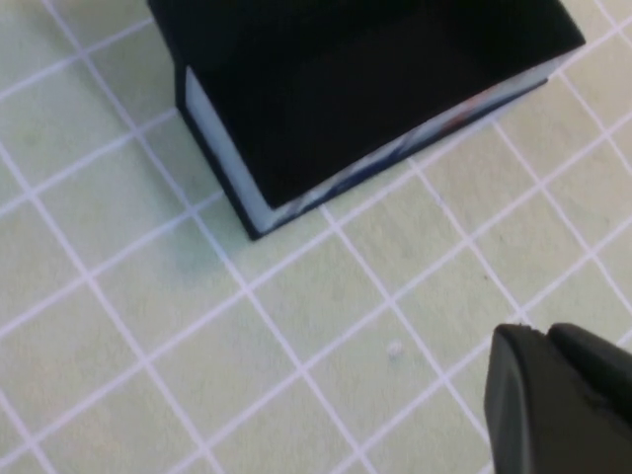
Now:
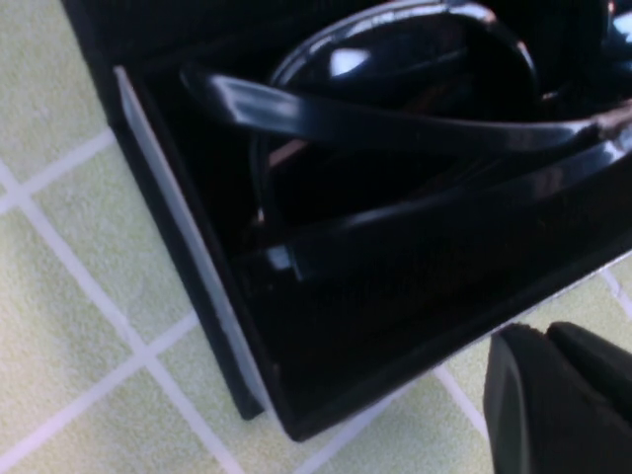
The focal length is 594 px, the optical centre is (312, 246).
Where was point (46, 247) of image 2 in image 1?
[147, 158]
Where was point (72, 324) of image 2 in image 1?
[158, 194]
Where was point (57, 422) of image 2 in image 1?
[149, 237]
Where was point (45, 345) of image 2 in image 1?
[145, 202]
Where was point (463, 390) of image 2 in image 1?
[353, 242]
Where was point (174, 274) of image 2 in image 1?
[206, 174]
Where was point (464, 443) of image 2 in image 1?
[353, 269]
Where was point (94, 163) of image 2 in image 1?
[170, 121]
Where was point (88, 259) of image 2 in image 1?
[166, 165]
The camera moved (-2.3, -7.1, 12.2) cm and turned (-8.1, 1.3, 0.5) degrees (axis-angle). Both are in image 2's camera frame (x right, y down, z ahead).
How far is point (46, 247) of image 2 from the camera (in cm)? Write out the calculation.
Match in image 1: (147, 158)
Lens distortion: small
Without the rotation = (147, 158) rotated by (8.1, -1.3, -0.5) degrees = (126, 70)
Parallax in y = 70 - 247 = -177 px
Pixels from centre = 70 - 246 = -176 px
Depth = (focal length · move down - pixels from centre · move ahead) / parallax = (594 · (-7.1) - (-176) · 12.2) / (-177) = (-4217.4 - (-2147.2)) / (-177) = -2070.2 / (-177) = 11.7 cm
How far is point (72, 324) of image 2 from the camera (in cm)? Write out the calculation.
Match in image 1: (158, 194)
Lens distortion: small
Without the rotation = (158, 194) rotated by (8.1, -1.3, -0.5) degrees = (139, 109)
Parallax in y = 109 - 324 = -215 px
Pixels from centre = 109 - 246 = -137 px
Depth = (focal length · move down - pixels from centre · move ahead) / parallax = (594 · (-7.1) - (-137) · 12.2) / (-215) = (-4217.4 - (-1671.4)) / (-215) = -2546 / (-215) = 11.8 cm
